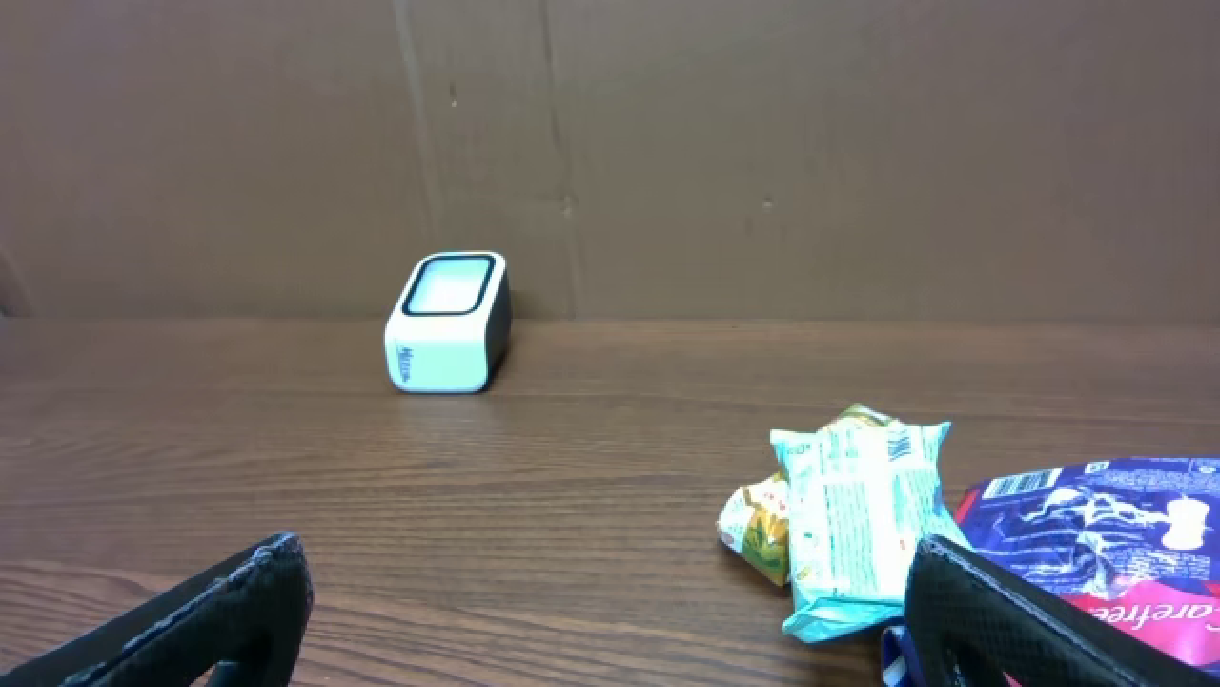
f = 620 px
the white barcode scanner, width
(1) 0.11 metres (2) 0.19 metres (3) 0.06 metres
(1) 0.11 metres
